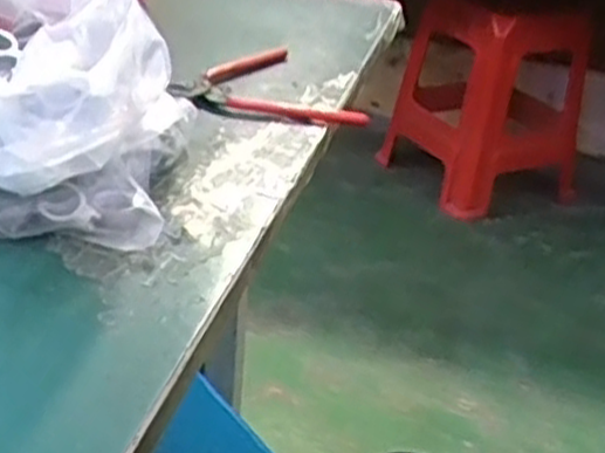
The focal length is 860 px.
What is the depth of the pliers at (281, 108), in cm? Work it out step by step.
Edge pixels: (170, 84), (369, 121)
Real size across the view ≈ 14.8 cm
Size in the image = √((369 − 170)² + (121 − 84)²) = 202 px
Distance from the camera = focal length × real size / size in the image = 860 × 14.8 / 202 = 63.0 cm
